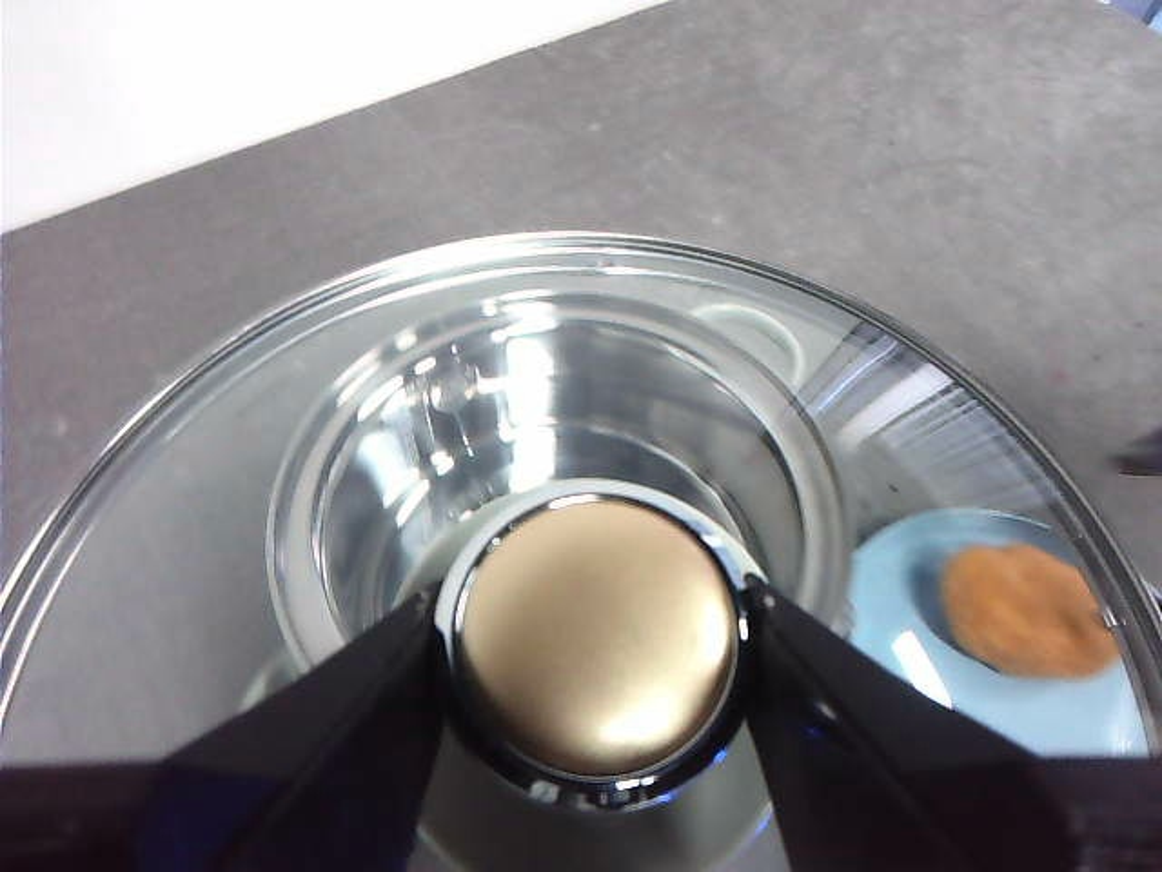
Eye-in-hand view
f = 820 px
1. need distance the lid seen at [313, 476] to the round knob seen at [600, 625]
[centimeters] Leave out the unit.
26.8
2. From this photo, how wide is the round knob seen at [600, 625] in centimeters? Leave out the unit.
3.6
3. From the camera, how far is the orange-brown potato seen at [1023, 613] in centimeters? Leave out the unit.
41.0
